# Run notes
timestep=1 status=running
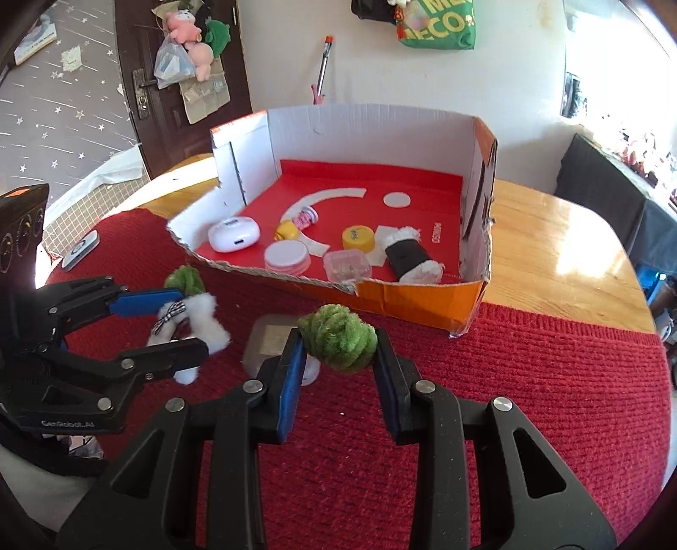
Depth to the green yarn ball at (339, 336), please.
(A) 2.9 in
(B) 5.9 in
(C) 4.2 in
C
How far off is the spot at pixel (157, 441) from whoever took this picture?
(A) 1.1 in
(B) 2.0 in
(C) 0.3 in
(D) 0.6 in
B
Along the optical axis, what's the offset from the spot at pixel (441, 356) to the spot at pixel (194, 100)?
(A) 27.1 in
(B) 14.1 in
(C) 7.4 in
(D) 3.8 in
A
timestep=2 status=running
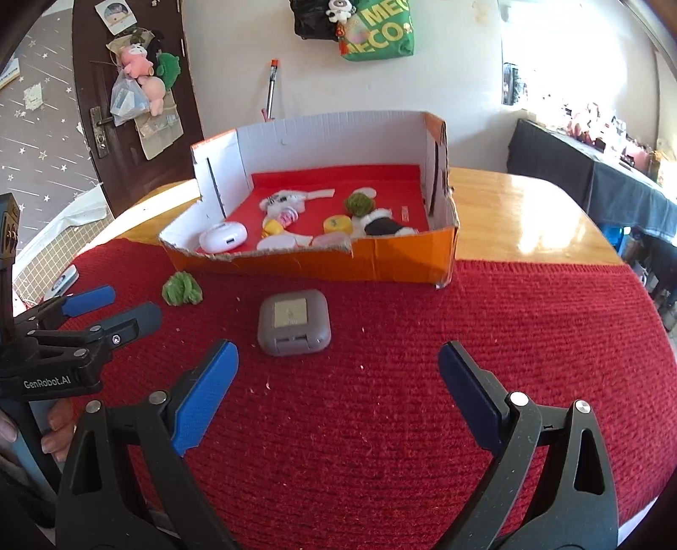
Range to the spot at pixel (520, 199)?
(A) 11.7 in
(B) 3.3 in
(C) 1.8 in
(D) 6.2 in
A
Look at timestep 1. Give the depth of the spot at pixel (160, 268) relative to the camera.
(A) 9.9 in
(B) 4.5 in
A
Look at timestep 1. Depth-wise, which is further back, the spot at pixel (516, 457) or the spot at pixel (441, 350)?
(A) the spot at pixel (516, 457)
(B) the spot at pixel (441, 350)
B
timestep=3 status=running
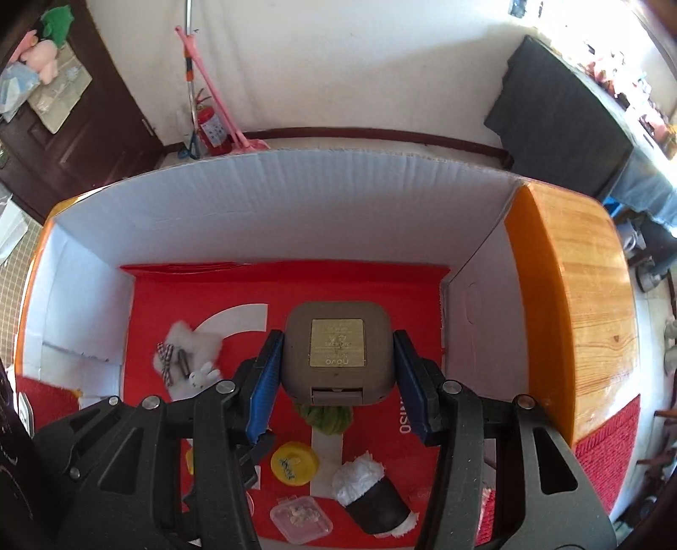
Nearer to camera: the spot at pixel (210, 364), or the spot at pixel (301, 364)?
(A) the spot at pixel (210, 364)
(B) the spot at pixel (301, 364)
B
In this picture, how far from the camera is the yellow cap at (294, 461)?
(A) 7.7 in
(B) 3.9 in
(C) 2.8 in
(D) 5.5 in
D
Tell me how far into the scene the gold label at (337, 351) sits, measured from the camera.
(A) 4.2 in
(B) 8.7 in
A
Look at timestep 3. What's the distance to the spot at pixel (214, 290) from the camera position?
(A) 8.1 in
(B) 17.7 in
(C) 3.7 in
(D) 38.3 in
A
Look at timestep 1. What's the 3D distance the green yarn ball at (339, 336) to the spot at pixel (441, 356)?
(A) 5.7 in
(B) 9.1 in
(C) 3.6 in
C
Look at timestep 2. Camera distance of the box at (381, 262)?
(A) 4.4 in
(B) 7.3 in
B
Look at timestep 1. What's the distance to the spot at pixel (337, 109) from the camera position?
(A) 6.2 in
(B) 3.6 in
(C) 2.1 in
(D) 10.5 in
D
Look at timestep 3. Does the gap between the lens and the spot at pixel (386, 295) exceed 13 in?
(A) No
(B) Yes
A
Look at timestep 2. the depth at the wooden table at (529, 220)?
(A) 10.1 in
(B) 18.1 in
A
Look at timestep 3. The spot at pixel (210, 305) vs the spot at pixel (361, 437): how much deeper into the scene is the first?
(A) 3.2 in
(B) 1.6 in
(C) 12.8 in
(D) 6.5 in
B
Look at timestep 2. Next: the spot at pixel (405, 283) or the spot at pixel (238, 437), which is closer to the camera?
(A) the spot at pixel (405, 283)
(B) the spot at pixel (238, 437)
B
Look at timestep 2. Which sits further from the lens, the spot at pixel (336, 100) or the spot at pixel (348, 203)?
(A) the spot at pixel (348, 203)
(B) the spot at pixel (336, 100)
B
